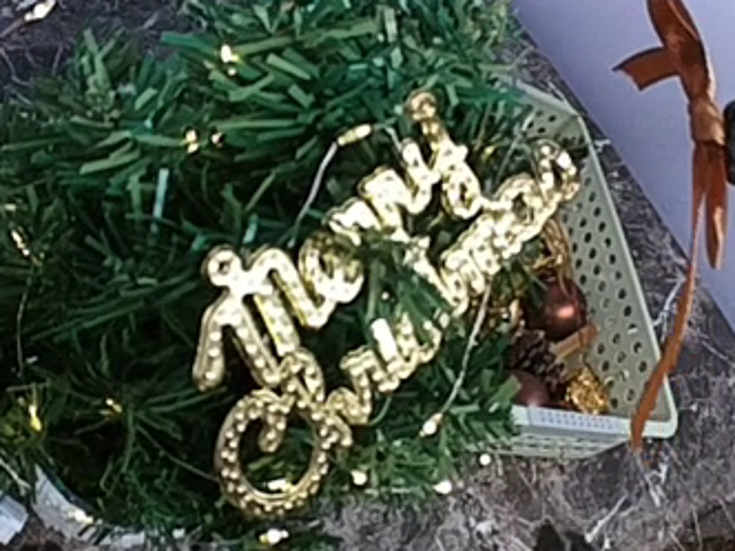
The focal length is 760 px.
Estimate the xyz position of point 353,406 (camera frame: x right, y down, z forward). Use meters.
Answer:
(-0.003, 0.026, 0.150)

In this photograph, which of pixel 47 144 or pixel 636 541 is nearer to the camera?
pixel 47 144

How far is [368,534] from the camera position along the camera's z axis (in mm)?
413

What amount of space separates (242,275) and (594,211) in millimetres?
486

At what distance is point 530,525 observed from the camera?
1.565 feet

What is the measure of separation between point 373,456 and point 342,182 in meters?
0.067

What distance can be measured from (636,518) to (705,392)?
190 millimetres

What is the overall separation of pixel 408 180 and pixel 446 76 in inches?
1.00

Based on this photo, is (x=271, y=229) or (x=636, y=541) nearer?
(x=271, y=229)

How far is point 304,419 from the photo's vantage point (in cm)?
14.8

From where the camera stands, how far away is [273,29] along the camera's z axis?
0.144 meters

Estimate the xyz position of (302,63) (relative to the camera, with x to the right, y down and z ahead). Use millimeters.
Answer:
(-13, -42, 145)

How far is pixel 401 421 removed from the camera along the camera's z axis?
0.581 feet

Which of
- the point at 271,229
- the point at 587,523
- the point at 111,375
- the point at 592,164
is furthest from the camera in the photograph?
the point at 592,164

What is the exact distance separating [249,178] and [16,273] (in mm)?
70

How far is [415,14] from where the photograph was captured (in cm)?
15.5

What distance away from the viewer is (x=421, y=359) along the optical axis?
0.158m

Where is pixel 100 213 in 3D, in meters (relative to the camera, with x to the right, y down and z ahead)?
(-0.057, -0.013, 0.156)

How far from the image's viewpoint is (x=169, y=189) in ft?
0.487

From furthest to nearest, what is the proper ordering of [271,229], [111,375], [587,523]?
[587,523] > [111,375] > [271,229]

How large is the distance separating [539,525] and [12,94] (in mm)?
439

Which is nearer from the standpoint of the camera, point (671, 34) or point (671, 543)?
point (671, 34)

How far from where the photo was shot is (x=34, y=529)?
31.6 cm
